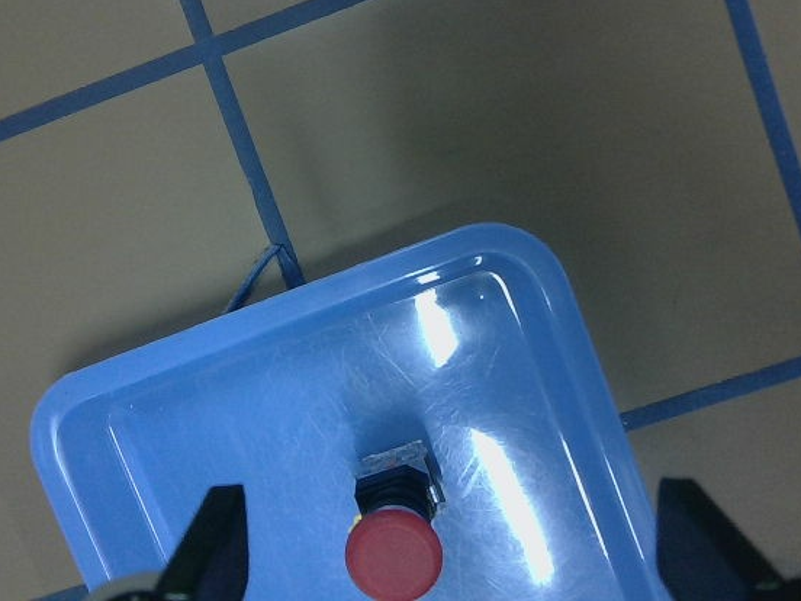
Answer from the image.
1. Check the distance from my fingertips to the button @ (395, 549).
The button @ (395, 549) is 11.3 cm away.
